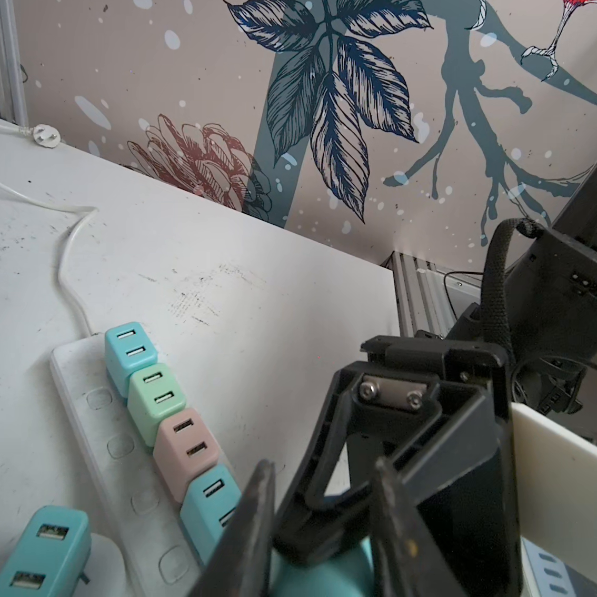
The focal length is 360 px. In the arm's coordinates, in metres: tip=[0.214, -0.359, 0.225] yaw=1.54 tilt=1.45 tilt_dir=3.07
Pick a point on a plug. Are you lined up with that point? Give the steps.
Plug: at (185, 446)
Where the gripper would land if lowered vertically: below the image
Offset right in the image ≈ -0.046 m
Offset up in the image ≈ 0.080 m
Image right, in the arm's axes = (cos(yaw), sin(yaw)) = (cos(1.54), sin(1.54)) = (0.031, 1.000)
Image up, in the arm's axes = (-sin(yaw), cos(yaw)) = (-1.000, 0.031)
Move = offset right · image right + offset up · image up = -0.046 · (0.031, 1.000) + 0.080 · (-1.000, 0.031) = (-0.081, -0.044) m
New position = tip + move = (0.214, -0.359) + (-0.081, -0.044) = (0.133, -0.403) m
Length of the move = √((-0.081)² + (-0.044)²) = 0.092 m
Lined up (within 0.02 m)? 0.092 ≥ 0.02, so no
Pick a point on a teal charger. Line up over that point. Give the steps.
Teal charger: at (214, 493)
Where the gripper would land if lowered vertically: below the image
Offset right in the image ≈ -0.023 m
Offset up in the image ≈ 0.058 m
Image right, in the arm's axes = (cos(yaw), sin(yaw)) = (cos(1.54), sin(1.54)) = (0.031, 1.000)
Image up, in the arm's axes = (-sin(yaw), cos(yaw)) = (-1.000, 0.031)
Move = offset right · image right + offset up · image up = -0.023 · (0.031, 1.000) + 0.058 · (-1.000, 0.031) = (-0.059, -0.021) m
New position = tip + move = (0.214, -0.359) + (-0.059, -0.021) = (0.155, -0.380) m
Length of the move = √((-0.059)² + (-0.021)²) = 0.063 m
Already lined up (within 0.02 m)? 0.063 ≥ 0.02, so no
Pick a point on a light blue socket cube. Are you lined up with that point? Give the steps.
Light blue socket cube: at (129, 352)
Where the gripper would land if lowered vertically: below the image
Offset right in the image ≈ -0.103 m
Offset up in the image ≈ 0.137 m
Image right, in the arm's axes = (cos(yaw), sin(yaw)) = (cos(1.54), sin(1.54)) = (0.031, 1.000)
Image up, in the arm's axes = (-sin(yaw), cos(yaw)) = (-1.000, 0.031)
Move = offset right · image right + offset up · image up = -0.103 · (0.031, 1.000) + 0.137 · (-1.000, 0.031) = (-0.140, -0.099) m
New position = tip + move = (0.214, -0.359) + (-0.140, -0.099) = (0.074, -0.458) m
Length of the move = √((-0.140)² + (-0.099)²) = 0.171 m
Lined up (within 0.02 m)? 0.171 ≥ 0.02, so no
